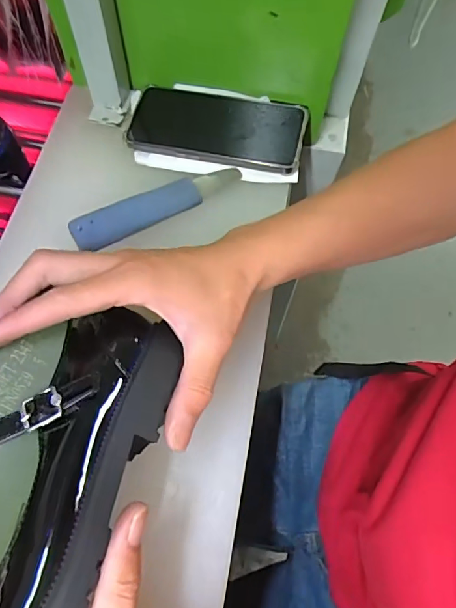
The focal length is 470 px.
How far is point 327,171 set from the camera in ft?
1.666

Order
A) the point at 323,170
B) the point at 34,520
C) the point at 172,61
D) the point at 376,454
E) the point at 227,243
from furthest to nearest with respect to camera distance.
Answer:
the point at 172,61 → the point at 323,170 → the point at 376,454 → the point at 227,243 → the point at 34,520

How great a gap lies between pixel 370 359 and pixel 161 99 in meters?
0.910

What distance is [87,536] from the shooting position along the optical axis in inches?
9.14

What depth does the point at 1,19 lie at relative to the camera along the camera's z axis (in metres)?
0.458

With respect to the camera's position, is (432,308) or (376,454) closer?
(376,454)

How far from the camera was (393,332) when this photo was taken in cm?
120.5

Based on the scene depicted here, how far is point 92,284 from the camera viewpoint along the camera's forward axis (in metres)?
0.274

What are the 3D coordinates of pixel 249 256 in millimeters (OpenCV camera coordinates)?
(15, -32, 320)

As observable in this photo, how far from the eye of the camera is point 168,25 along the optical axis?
52.5 centimetres

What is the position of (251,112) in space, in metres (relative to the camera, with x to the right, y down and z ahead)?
(0.024, -0.192, 0.467)

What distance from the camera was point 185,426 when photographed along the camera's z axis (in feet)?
0.857

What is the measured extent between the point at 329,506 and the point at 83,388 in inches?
10.61

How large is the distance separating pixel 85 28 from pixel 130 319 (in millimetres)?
265

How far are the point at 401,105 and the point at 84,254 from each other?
1.552 metres

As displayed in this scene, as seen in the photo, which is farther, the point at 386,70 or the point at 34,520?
the point at 386,70

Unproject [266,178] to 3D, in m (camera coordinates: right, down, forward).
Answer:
(0.035, -0.116, 0.431)

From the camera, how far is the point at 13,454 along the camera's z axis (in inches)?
10.10

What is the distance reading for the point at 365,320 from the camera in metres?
1.188

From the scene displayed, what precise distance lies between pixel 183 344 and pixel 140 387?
0.037m

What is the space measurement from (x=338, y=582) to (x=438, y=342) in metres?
0.934

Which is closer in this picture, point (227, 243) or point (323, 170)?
point (227, 243)

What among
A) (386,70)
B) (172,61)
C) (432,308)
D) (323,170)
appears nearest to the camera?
(323,170)
